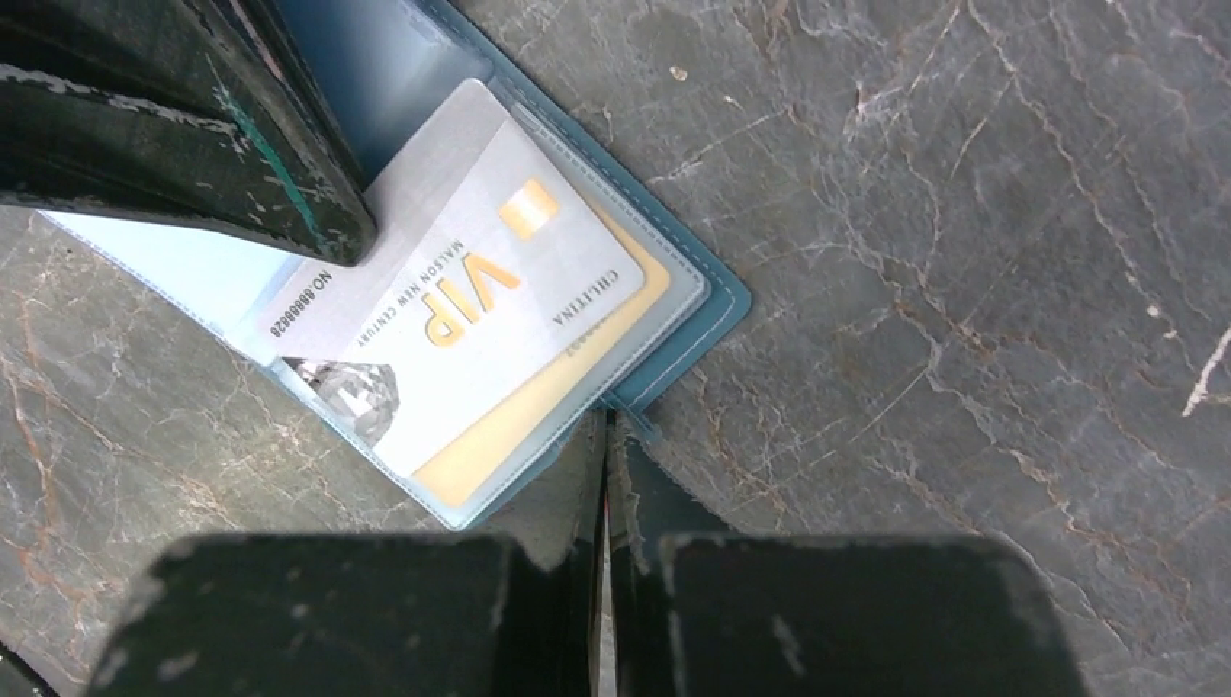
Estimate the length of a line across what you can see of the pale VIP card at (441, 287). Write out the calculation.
Actual size ~ 4.8 cm
Edge pixels: (378, 216), (524, 382)
Size in the image = sqrt((524 - 378)**2 + (382 - 216)**2) = 221 px
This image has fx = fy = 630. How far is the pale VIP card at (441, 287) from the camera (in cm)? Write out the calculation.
Depth = focal length * actual size / size in the image = 630 * 4.8 / 221 = 13.7 cm
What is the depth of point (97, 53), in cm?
9.6
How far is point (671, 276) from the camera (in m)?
0.134
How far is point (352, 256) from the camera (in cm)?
13.7
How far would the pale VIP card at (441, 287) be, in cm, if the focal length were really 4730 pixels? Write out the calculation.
Depth = focal length * actual size / size in the image = 4730 * 4.8 / 221 = 102.7 cm
